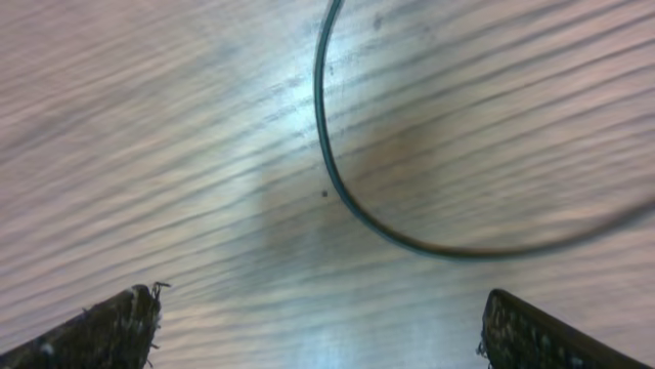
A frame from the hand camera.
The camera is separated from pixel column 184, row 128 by 164 millimetres.
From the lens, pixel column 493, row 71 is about 148 millimetres away.
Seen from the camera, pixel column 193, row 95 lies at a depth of 161 millimetres.
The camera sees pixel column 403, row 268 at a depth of 169 millimetres.
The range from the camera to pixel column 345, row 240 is 169 millimetres.
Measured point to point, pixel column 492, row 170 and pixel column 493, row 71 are 45 millimetres apart.
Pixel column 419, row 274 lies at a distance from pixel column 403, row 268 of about 8 millimetres.
